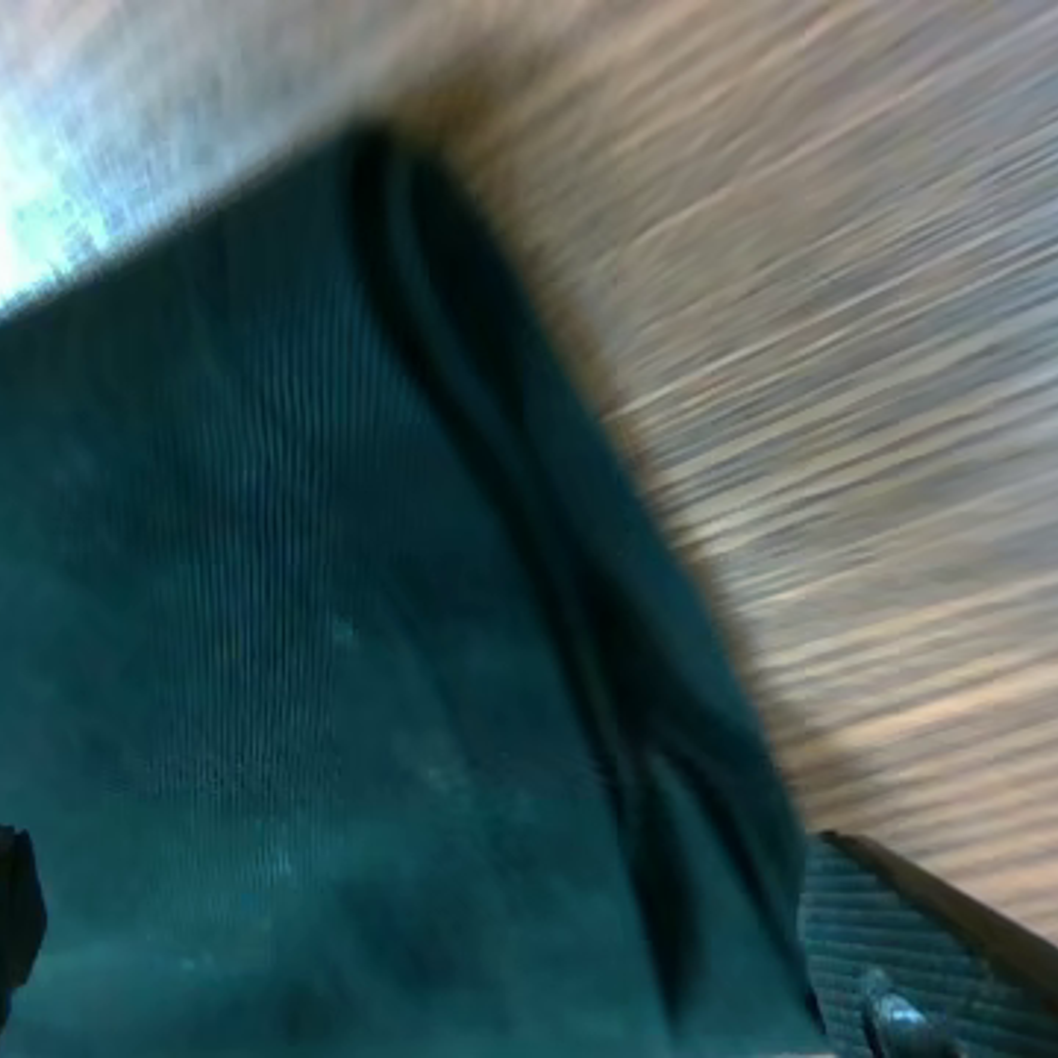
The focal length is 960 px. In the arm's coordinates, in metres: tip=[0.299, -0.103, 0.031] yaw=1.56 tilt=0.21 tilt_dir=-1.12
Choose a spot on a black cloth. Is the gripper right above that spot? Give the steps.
Black cloth: at (204, 592)
Spot straight below the gripper: (474, 650)
Gap right in the image ≈ -0.039 m
Gap up in the image ≈ 0.004 m
Image right, in the arm's axes = (cos(yaw), sin(yaw)) = (cos(1.56), sin(1.56)) = (0.011, 1.000)
Image up, in the arm's axes = (-sin(yaw), cos(yaw)) = (-1.000, 0.011)
Move = gap right × image right + gap up × image up = -0.039 × (0.011, 1.000) + 0.004 × (-1.000, 0.011) = (-0.004, -0.039) m
Goal = tip + move = (0.299, -0.103) + (-0.004, -0.039) = (0.295, -0.142) m
Distance to move = √((-0.004)² + (-0.039)²) = 0.039 m
Lined up (within 0.02 m)? 0.039 ≥ 0.02, so no
